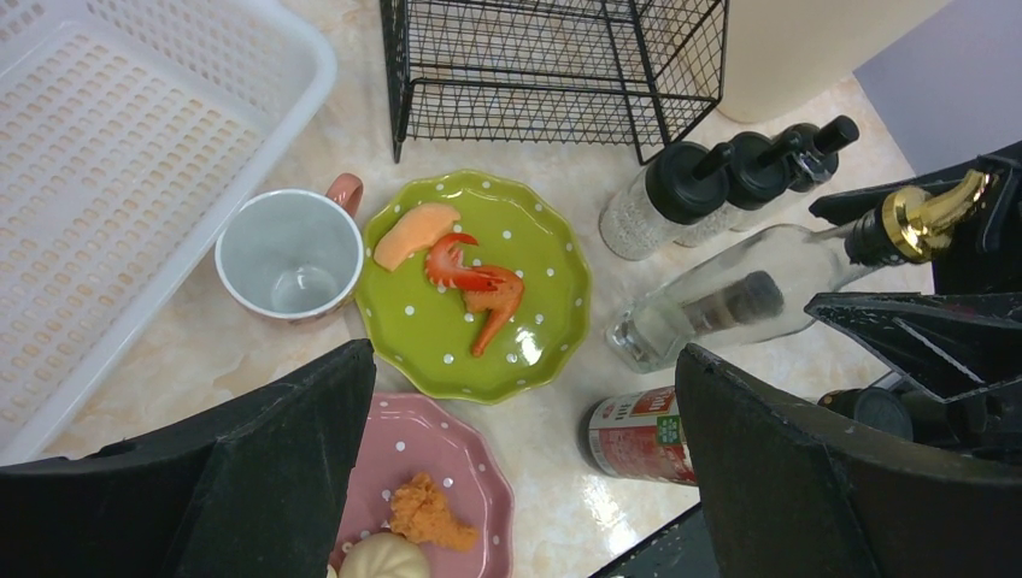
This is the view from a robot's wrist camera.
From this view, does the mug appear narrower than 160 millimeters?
Yes

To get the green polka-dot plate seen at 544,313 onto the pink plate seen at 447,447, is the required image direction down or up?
Down

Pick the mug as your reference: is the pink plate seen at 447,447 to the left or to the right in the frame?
Right

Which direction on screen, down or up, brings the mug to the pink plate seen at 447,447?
Down

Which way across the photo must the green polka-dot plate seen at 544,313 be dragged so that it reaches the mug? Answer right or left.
Left

